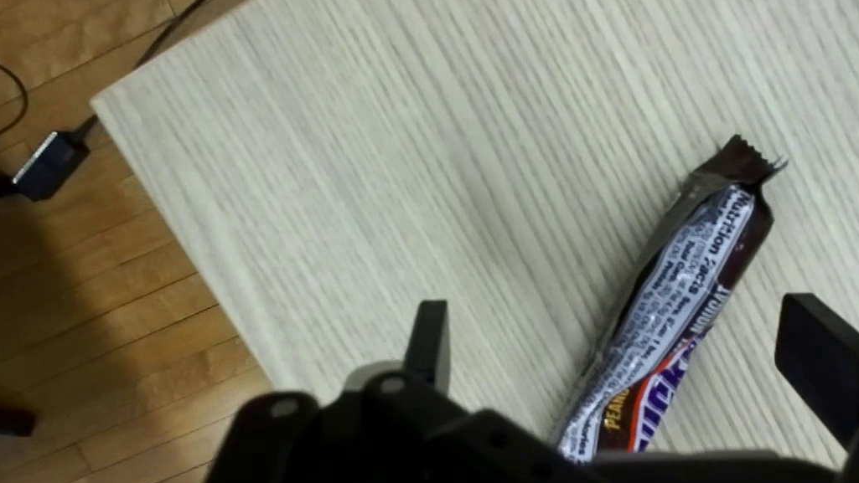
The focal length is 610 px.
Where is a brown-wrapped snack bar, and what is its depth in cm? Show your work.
Position in the image: (670, 309)
Edges: (633, 284), (710, 328)
Span in pixels = sqrt((710 - 633)**2 + (328 - 284)**2) = 89 px
Actual span ~ 2.5 cm
Depth = focal length * actual span / span in pixels = 610 * 2.5 / 89 = 17.1 cm
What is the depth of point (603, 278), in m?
0.211
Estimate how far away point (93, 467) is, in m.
0.956
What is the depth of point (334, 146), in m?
0.206
